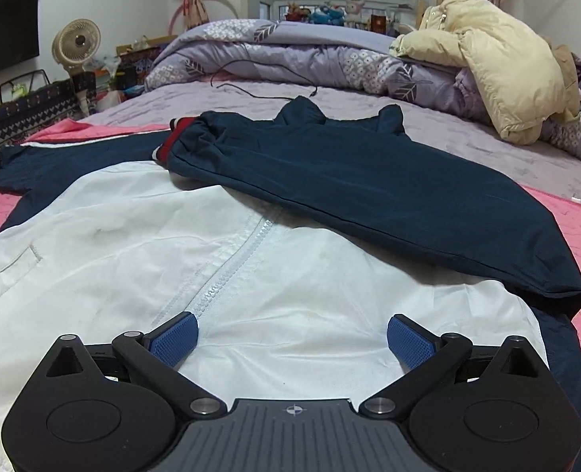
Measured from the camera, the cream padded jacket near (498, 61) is 48.4 centimetres away.
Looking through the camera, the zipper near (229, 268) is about 16.4 centimetres away.
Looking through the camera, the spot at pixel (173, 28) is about 203.2 centimetres away.
